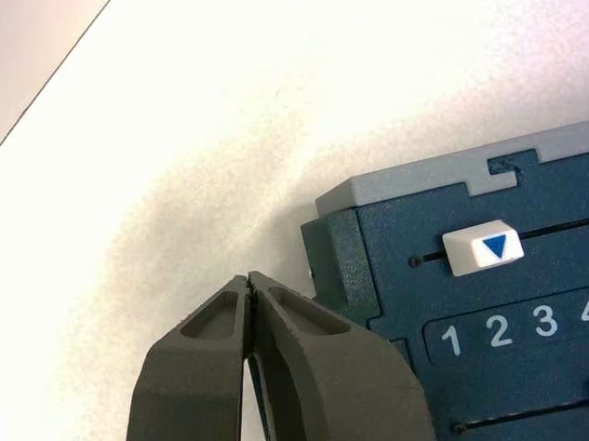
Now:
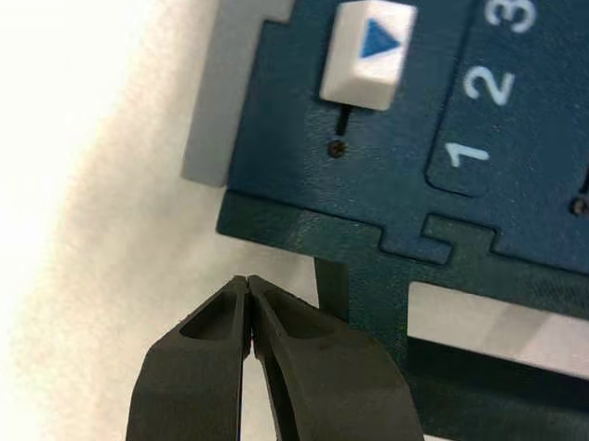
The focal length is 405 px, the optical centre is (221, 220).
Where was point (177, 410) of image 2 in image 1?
on the gripper
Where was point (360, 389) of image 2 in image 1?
on the gripper
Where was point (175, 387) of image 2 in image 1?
on the gripper
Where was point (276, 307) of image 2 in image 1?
on the gripper
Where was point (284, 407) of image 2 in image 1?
on the gripper
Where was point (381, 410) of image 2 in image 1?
on the gripper
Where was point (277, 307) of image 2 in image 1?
on the gripper
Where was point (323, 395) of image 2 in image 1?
on the gripper
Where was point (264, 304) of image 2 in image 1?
on the gripper
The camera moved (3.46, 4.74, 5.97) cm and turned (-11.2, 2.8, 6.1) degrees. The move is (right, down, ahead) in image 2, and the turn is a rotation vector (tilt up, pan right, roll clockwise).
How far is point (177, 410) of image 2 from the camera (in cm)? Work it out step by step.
Match in image 1: it moves with the camera, so can't triangulate
Depth ≈ 6.9 cm
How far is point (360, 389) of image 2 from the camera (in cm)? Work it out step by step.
Match in image 1: it moves with the camera, so can't triangulate
Depth ≈ 7.0 cm
